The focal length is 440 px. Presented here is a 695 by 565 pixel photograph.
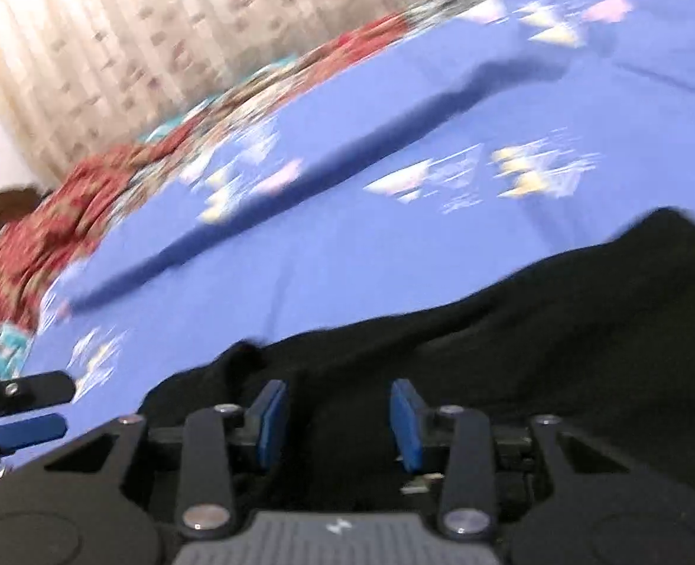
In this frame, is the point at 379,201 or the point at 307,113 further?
the point at 307,113

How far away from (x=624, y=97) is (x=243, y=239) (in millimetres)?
538

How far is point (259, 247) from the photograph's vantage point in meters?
0.584

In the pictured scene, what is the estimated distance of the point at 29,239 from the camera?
98.0 centimetres

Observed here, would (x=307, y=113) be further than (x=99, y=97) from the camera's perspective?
No

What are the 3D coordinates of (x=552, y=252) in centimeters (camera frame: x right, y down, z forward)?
(13.7, -2.1, 27.8)

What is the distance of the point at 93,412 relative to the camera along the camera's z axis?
1.447 ft

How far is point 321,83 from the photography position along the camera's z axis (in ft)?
2.301

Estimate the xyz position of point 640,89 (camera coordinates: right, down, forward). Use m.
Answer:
(0.323, -0.214, 0.382)

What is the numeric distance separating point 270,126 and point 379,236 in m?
0.388

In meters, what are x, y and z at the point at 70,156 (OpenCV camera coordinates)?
(-1.089, -0.507, 1.480)

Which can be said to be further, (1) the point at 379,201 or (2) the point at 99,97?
(2) the point at 99,97

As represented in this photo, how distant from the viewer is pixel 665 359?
145mm

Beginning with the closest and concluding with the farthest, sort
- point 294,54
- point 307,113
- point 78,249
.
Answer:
point 307,113, point 78,249, point 294,54

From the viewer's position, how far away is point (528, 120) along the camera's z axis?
0.460 metres

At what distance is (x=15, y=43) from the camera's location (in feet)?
3.795

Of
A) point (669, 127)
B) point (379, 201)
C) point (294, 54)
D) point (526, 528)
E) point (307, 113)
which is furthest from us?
point (294, 54)

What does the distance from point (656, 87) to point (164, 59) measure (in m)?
1.418

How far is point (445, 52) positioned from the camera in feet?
1.988

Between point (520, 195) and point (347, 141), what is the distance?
1.069ft

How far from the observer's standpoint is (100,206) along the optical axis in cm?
98.8

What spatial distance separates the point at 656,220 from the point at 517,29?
517 millimetres

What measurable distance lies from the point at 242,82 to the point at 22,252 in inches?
33.99
